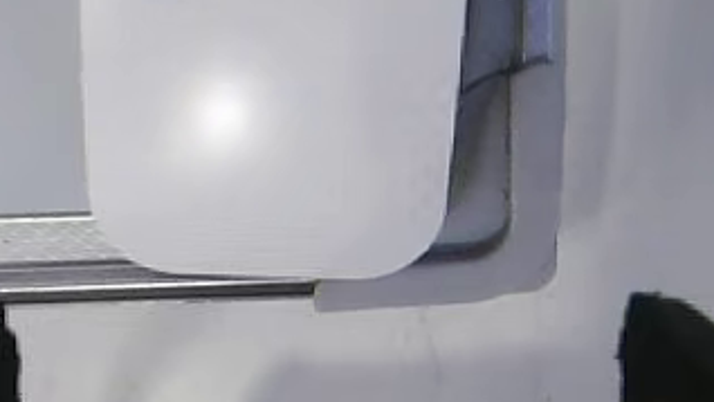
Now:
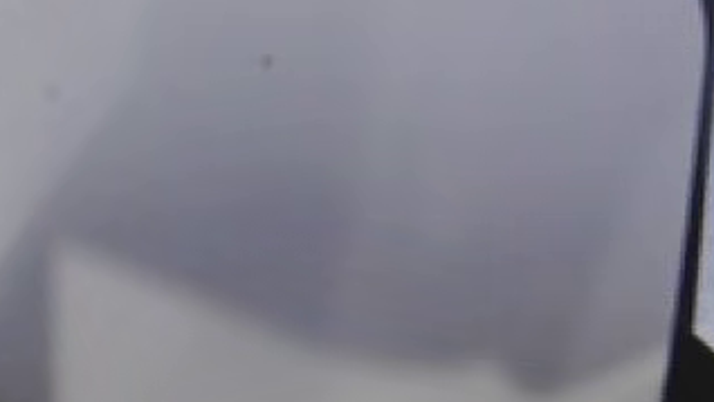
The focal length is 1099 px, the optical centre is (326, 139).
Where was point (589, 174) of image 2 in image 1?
out of view
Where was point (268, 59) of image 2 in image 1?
out of view
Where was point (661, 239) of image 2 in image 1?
out of view
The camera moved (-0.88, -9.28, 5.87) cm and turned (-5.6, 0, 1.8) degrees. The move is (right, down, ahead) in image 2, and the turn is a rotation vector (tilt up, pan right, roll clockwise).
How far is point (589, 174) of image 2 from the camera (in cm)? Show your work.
Match in image 1: out of view, so can't triangulate
Estimated depth ~ 9.4 cm
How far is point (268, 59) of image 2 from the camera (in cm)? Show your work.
Match in image 1: out of view, so can't triangulate
Estimated depth ~ 9.1 cm
